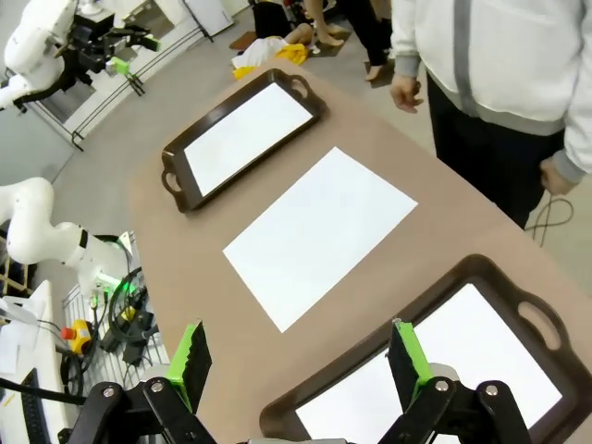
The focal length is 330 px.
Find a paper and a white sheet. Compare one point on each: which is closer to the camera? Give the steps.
Paper: at (315, 233), depth ≈ 55.9 cm
White sheet: at (465, 337), depth ≈ 38.4 cm
Compare the depths: 38.4 < 55.9
Closer: white sheet
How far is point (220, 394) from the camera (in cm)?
48.6
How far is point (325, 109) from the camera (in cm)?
67.0
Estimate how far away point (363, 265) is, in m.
0.499
